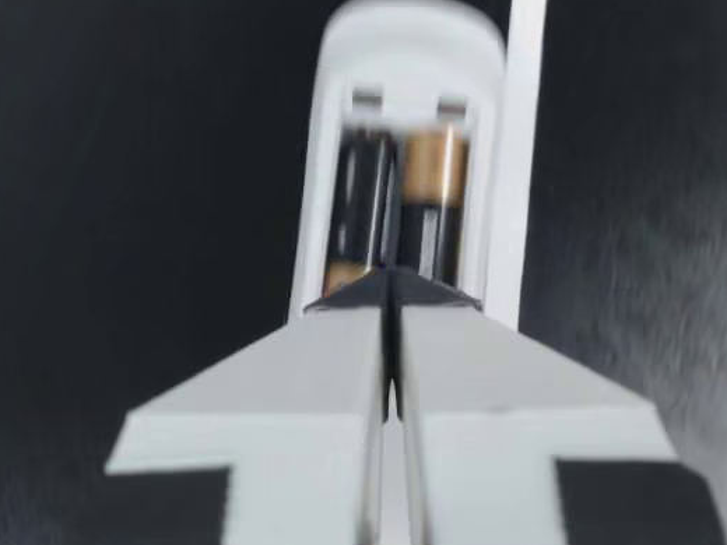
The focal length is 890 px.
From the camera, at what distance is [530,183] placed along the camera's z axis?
23.5cm

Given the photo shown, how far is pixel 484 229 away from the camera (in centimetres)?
22.2

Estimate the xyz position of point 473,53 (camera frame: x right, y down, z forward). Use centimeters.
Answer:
(2.8, -5.6, 22.7)

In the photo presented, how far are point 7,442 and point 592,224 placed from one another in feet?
0.523

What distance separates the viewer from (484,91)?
223 mm

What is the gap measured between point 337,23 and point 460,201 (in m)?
0.061

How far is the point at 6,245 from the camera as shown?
23.5cm

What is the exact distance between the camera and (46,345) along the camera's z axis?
231 millimetres

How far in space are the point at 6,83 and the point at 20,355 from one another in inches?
2.87

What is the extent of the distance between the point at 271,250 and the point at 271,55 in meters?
0.054

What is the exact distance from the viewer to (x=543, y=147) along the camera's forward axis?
237 millimetres

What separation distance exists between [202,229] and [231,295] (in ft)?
0.062

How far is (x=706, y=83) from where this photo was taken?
239 millimetres

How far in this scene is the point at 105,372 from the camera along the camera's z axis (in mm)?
230

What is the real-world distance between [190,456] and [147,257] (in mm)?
177

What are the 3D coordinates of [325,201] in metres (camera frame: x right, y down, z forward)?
(-0.009, -0.017, 0.212)

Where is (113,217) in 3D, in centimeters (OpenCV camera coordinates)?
(-6.5, -1.4, 23.5)

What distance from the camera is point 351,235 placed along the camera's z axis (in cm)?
21.2
